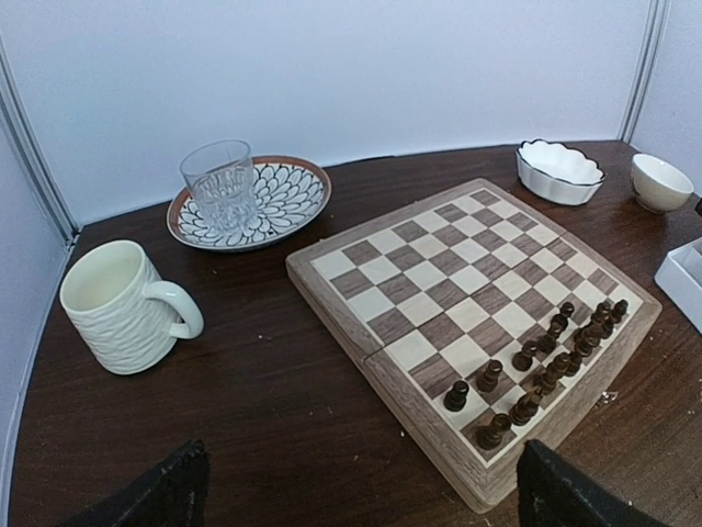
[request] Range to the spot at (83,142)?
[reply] 16.6 in
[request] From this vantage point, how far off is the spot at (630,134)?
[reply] 27.6 in
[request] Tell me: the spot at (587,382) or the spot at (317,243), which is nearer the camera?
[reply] the spot at (587,382)
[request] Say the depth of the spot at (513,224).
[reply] 15.6 in
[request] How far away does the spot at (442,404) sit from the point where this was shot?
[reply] 9.7 in
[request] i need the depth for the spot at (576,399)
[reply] 9.5 in
